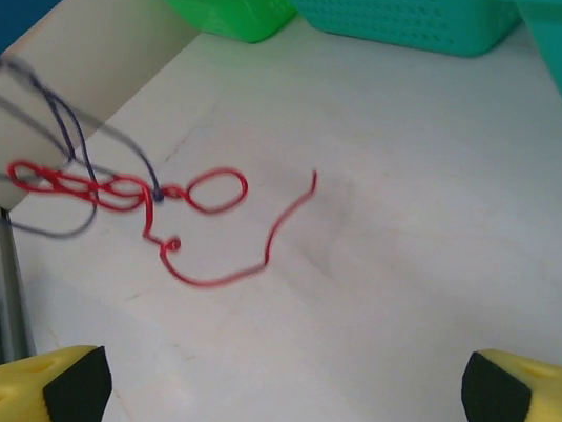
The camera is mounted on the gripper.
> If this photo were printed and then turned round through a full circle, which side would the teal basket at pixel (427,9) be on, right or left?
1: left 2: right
2
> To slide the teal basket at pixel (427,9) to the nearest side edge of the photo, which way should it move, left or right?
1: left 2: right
2
